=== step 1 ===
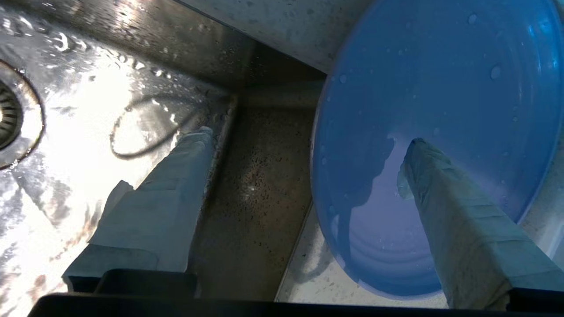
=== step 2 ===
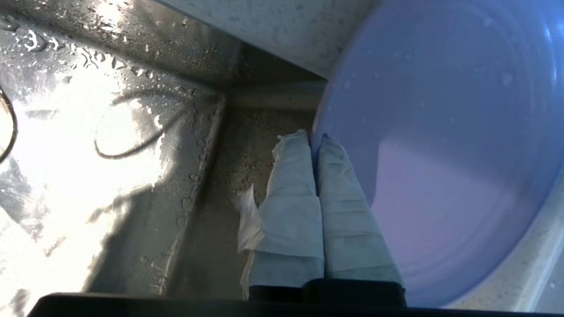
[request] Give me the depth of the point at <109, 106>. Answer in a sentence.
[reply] In camera coordinates, the point at <109, 106> has a depth of 30.1 centimeters.
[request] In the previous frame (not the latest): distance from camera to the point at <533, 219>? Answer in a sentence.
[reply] The distance between the lens and the point at <533, 219> is 20.9 centimeters.
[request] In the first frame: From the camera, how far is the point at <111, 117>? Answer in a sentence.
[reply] The range from the camera to the point at <111, 117> is 31.7 centimeters.
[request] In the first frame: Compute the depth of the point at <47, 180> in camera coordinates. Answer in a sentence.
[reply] The range from the camera to the point at <47, 180> is 30.5 centimeters.
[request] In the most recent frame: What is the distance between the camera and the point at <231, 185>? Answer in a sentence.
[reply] The distance from the camera to the point at <231, 185> is 30.6 centimeters.
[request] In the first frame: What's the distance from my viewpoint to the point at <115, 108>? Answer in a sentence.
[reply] The point at <115, 108> appears at a camera distance of 31.6 centimeters.
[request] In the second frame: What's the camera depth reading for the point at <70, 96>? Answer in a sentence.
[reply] The point at <70, 96> appears at a camera distance of 28.6 centimeters.
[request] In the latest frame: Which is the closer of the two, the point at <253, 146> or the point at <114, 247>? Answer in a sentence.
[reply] Between the point at <114, 247> and the point at <253, 146>, the nearer to the camera turns out to be the point at <253, 146>.
